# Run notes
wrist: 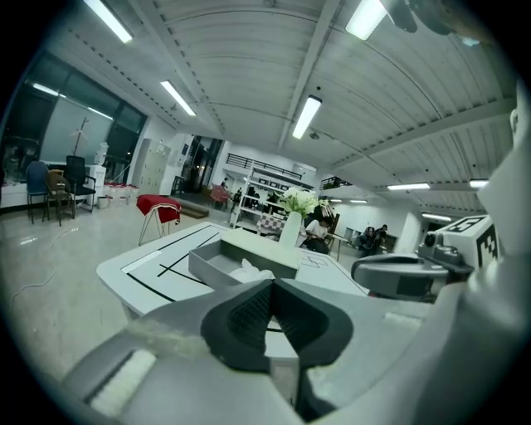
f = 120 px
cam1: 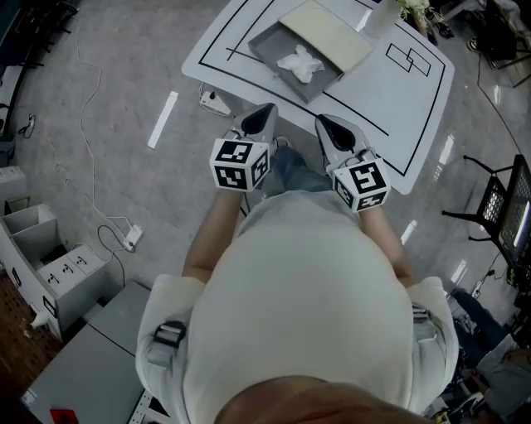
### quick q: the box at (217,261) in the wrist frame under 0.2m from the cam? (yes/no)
No

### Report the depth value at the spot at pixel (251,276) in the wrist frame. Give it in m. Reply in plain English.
The camera's distance to the spot at pixel (251,276) in the wrist frame comes out to 0.27m.

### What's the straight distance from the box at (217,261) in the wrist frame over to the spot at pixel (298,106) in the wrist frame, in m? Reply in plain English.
The vector from the box at (217,261) in the wrist frame to the spot at pixel (298,106) in the wrist frame has a length of 2.37m.

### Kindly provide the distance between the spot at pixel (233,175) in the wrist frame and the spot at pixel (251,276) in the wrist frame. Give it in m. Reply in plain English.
A straight line from the spot at pixel (233,175) in the wrist frame to the spot at pixel (251,276) in the wrist frame would be 4.24m long.

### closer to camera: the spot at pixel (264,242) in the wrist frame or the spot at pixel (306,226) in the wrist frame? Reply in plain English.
Measured from the camera, the closer of the spot at pixel (264,242) in the wrist frame and the spot at pixel (306,226) in the wrist frame is the spot at pixel (264,242) in the wrist frame.

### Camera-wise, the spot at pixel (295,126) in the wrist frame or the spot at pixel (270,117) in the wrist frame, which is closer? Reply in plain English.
Of the spot at pixel (295,126) in the wrist frame and the spot at pixel (270,117) in the wrist frame, the shallower in depth is the spot at pixel (295,126) in the wrist frame.

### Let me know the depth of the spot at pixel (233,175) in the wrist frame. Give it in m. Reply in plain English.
The distance between the lens and the spot at pixel (233,175) in the wrist frame is 4.09m.

